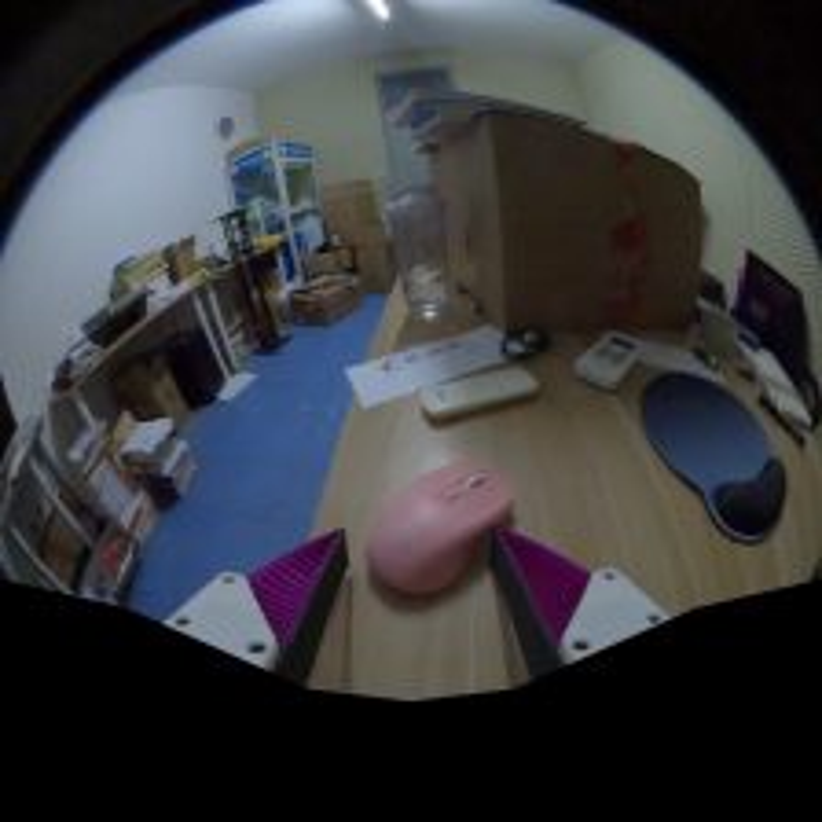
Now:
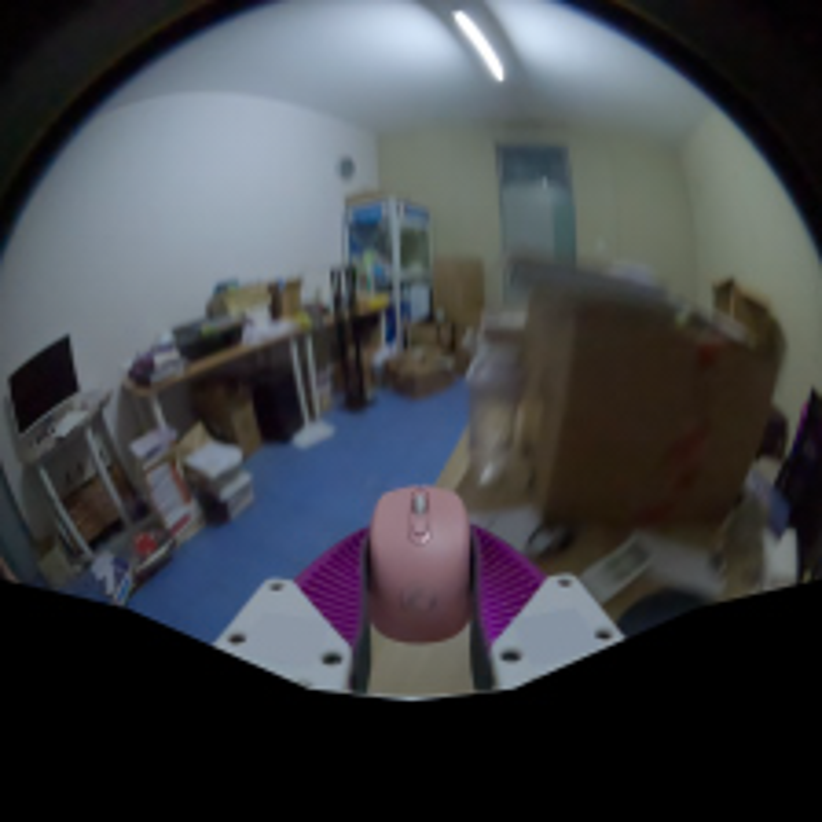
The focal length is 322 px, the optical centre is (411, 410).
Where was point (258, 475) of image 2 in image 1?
[194, 441]
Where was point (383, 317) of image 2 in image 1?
[279, 255]
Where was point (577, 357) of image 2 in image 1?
[501, 149]
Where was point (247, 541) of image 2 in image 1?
[202, 511]
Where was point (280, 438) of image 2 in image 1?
[206, 400]
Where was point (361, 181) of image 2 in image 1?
[241, 136]
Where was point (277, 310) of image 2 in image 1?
[174, 272]
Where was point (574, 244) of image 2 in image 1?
hidden
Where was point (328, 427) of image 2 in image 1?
[249, 375]
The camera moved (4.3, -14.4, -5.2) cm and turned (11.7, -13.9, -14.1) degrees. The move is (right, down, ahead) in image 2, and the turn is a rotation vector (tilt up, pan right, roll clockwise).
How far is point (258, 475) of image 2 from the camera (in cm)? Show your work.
Same point in image 1: (194, 441)
Lens distortion: too large to triangulate
Depth by eye ≈ 179.6 cm
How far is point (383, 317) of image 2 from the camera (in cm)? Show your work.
Same point in image 1: (279, 255)
Lens distortion: too large to triangulate
Depth by eye ≈ 306.5 cm
